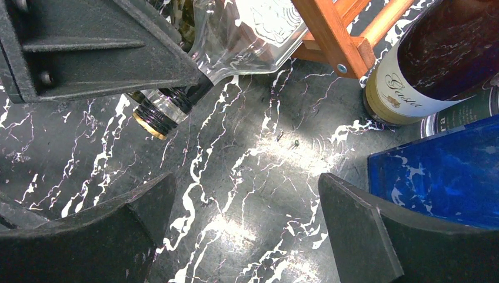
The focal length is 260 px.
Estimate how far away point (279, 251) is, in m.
0.297
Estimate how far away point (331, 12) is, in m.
0.134
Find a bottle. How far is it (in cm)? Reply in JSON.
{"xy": [441, 61], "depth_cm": 17.7}
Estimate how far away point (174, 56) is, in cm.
13.8
